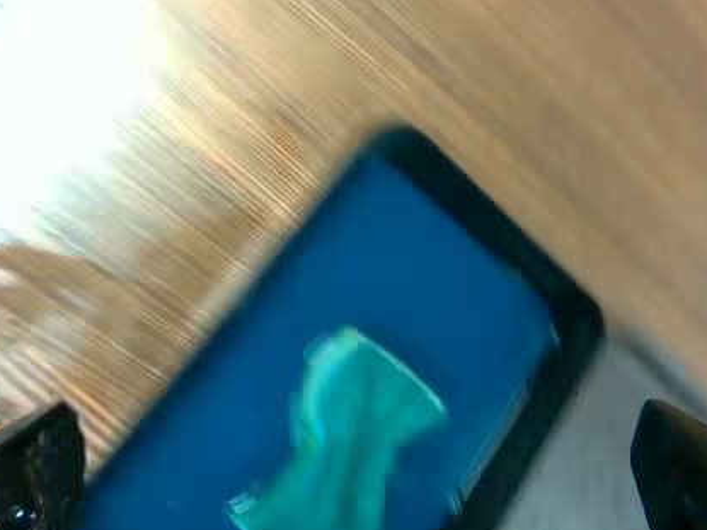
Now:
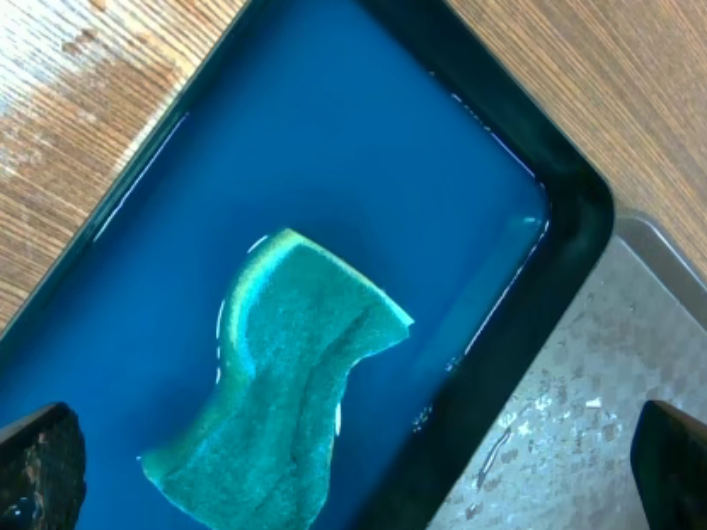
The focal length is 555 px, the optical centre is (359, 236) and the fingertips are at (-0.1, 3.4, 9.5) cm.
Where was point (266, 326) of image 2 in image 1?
[333, 400]
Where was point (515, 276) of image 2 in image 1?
[531, 378]
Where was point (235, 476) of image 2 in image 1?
[306, 526]
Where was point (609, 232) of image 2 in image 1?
[599, 333]
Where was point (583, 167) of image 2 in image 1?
[571, 286]
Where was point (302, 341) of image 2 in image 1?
[359, 412]
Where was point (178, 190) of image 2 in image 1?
[276, 302]
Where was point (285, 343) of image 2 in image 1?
[347, 413]
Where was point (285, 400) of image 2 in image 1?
[346, 462]
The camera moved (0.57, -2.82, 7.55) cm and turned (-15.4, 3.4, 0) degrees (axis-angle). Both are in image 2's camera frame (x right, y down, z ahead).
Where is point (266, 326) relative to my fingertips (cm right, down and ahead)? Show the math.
In image 1: (333, 400)
Lens distortion: small
With the camera's turn undone = (333, 400) rotated by (15.4, -3.4, 0) degrees = (301, 247)
Parallax in y = 247 - 326 = -79 px
Pixels from centre = 247 - 236 = 11 px
Depth = (focal length × move down - pixels from centre × move ahead) / parallax = (555 × (-2.82) - 11 × 7.55) / (-79) = (-1565.1 - 83.05) / (-79) = -1648.15 / (-79) = 20.9 cm
Right of the camera = (x - centre x) × depth / focal length = (266 - 359) × 20.9 / 555 = -3.5 cm
Down from the camera = (y - centre y) × depth / focal length = (326 - 236) × 20.9 / 555 = 3.4 cm
Offset = (right, down, depth) - fingertips = (-3.5, 3.4, 20.9) - (-0.1, 3.4, 9.5) = (-3.4, 0.0, 11.4) cm
Between the fingers? no
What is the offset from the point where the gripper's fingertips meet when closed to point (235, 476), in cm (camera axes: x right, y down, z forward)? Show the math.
In image 1: (306, 526)
Lens distortion: small
With the camera's turn undone = (306, 526) rotated by (15.4, -3.4, 0) degrees = (279, 357)
Parallax in y = 357 - 476 = -119 px
Pixels from centre = 357 - 236 = 121 px
Depth = (focal length × move down - pixels from centre × move ahead) / parallax = (555 × (-2.82) - 121 × 7.55) / (-119) = (-1565.1 - 913.55) / (-119) = -2478.65 / (-119) = 20.8 cm
Right of the camera = (x - centre x) × depth / focal length = (235 - 359) × 20.8 / 555 = -4.6 cm
Down from the camera = (y - centre y) × depth / focal length = (476 - 236) × 20.8 / 555 = 9.0 cm
Offset = (right, down, depth) - fingertips = (-4.6, 9.0, 20.8) - (-0.1, 3.4, 9.5) = (-4.5, 5.6, 11.3) cm
Between the fingers? no
